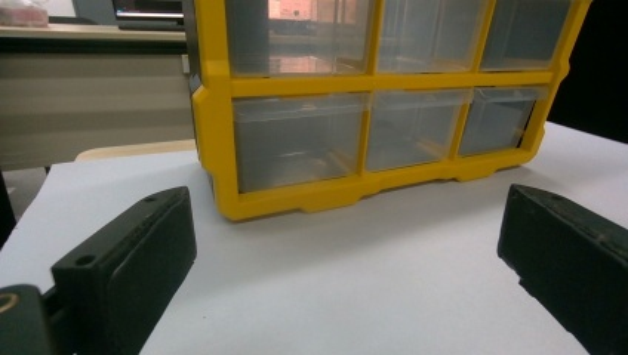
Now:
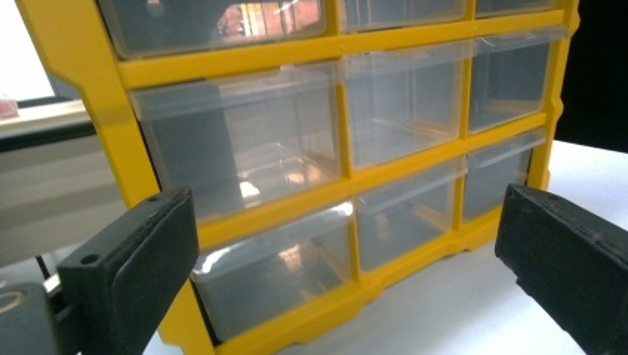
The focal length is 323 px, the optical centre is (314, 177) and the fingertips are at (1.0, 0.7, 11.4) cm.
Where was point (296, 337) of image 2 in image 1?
[302, 204]
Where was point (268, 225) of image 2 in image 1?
[298, 94]
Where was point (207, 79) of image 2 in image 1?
out of view
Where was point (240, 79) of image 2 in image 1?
out of view
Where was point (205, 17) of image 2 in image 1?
out of view
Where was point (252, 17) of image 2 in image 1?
out of view
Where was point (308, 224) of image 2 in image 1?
[331, 102]
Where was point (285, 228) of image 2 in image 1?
[311, 99]
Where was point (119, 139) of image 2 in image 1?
out of view
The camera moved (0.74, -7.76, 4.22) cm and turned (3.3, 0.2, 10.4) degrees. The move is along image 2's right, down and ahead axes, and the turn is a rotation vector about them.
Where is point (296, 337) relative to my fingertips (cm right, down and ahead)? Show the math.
In image 1: (302, 204)
Lens distortion: small
With the camera's turn undone = (302, 204) rotated by (-3.3, -0.2, -10.4) degrees = (308, 225)
Shift in y = 225 − 337 = -112 px
Pixels from centre = 225 − 177 = 48 px
Depth = (focal length × move down − pixels from centre × move ahead) / shift = (323 × (-7.76) − 48 × 4.22) / (-112) = (-2506.48 − 202.56) / (-112) = -2709.04 / (-112) = 24.2 cm
Right of the camera = (x − centre x) × depth / focal length = (296 − 314) × 24.2 / 323 = -1.3 cm
Down from the camera = (y − centre y) × depth / focal length = (337 − 177) × 24.2 / 323 = 12.0 cm
From the fingertips = (right, down, depth) − fingertips = (-1.3, 12.0, 24.2) − (1.0, 0.7, 11.4) = (-2.3, 11.3, 12.8) cm
Would closing now pinch that exact spot? no
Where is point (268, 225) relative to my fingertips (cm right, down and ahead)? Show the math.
In image 1: (298, 94)
Lens distortion: small
With the camera's turn undone = (298, 94) rotated by (-3.3, -0.2, -10.4) degrees = (284, 118)
Shift in y = 118 − 225 = -107 px
Pixels from centre = 118 − 177 = -59 px
Depth = (focal length × move down − pixels from centre × move ahead) / shift = (323 × (-7.76) − (-59) × 4.22) / (-107) = (-2506.48 − (-248.98)) / (-107) = -2257.5 / (-107) = 21.1 cm
Right of the camera = (x − centre x) × depth / focal length = (268 − 314) × 21.1 / 323 = -3.0 cm
Down from the camera = (y − centre y) × depth / focal length = (225 − 177) × 21.1 / 323 = 3.1 cm
From the fingertips = (right, down, depth) − fingertips = (-3.0, 3.1, 21.1) − (1.0, 0.7, 11.4) = (-4.0, 2.4, 9.7) cm
Would closing now pinch that exact spot? no
